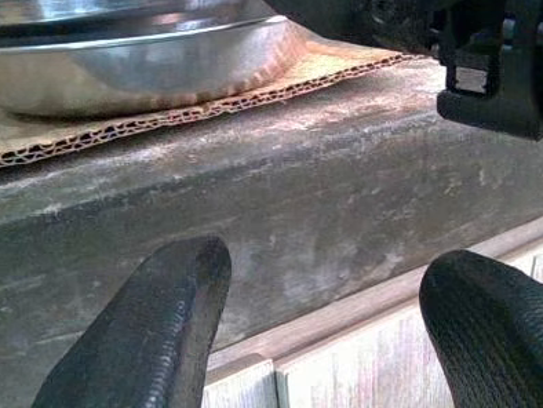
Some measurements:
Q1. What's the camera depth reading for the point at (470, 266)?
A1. roughly 89 millimeters

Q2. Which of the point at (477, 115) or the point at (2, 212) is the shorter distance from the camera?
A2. the point at (477, 115)

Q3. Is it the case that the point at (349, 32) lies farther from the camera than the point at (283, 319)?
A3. no

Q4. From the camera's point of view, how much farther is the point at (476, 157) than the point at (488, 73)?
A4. roughly 105 millimeters

